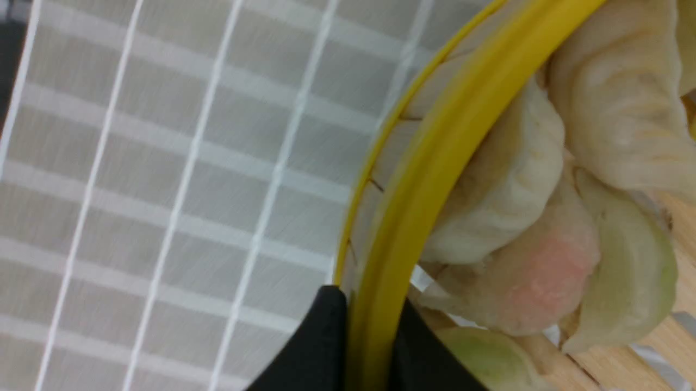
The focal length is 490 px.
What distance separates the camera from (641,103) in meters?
0.10

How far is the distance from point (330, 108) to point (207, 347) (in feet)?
0.48

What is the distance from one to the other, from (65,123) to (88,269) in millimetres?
77

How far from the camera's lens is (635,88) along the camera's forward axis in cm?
10.4

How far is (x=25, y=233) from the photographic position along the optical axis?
10.09 inches

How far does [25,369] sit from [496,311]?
0.27 m

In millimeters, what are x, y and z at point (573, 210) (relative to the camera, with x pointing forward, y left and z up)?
(113, -51, -2)

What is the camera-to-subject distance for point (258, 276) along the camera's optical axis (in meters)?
0.27

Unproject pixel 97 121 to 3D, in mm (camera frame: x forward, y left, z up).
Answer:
(253, 129, 41)

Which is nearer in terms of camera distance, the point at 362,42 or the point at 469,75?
the point at 469,75

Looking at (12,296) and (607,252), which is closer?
(607,252)

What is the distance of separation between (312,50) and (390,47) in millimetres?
41

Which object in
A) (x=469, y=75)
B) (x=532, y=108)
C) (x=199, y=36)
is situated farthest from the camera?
(x=199, y=36)

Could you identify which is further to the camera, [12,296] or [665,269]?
[12,296]

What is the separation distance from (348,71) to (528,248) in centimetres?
17.3

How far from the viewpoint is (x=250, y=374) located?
0.28 meters

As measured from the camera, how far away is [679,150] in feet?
0.35

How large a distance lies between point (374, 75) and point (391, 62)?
0.44 inches

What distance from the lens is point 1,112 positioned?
24.5 centimetres

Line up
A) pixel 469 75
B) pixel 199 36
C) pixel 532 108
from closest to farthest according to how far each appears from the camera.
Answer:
pixel 469 75, pixel 532 108, pixel 199 36

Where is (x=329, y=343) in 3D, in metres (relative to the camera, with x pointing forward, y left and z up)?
(0.088, 0.004, -0.025)

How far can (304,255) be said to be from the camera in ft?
0.88

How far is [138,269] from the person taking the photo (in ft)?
0.86
